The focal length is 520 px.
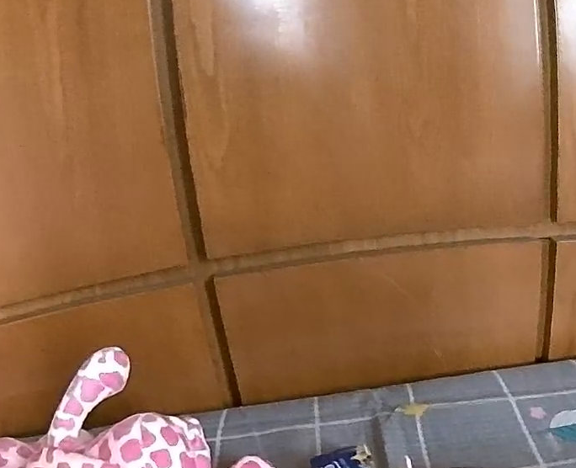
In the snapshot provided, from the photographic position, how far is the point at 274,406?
21.44 inches

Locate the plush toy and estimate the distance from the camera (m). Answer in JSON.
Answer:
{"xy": [127, 460], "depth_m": 0.334}

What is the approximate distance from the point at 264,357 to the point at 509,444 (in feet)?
0.930

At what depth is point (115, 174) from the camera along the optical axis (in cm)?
52.6

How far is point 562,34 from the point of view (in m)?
0.477

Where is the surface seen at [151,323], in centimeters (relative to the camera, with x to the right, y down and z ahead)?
(-15.5, 9.3, 56.4)

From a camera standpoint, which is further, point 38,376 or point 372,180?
point 38,376

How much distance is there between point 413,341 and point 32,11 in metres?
0.573

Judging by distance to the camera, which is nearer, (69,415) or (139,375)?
(69,415)

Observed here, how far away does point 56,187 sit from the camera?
528 millimetres

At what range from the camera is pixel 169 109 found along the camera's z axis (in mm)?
510

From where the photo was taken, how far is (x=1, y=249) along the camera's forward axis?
0.544m

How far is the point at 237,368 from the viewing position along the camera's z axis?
57.7cm

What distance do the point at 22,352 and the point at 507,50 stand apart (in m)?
0.641

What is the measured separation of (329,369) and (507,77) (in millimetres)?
378

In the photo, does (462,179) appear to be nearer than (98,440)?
No

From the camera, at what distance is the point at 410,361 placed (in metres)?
0.574

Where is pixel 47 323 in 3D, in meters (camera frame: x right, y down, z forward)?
(-0.287, 0.087, 0.565)
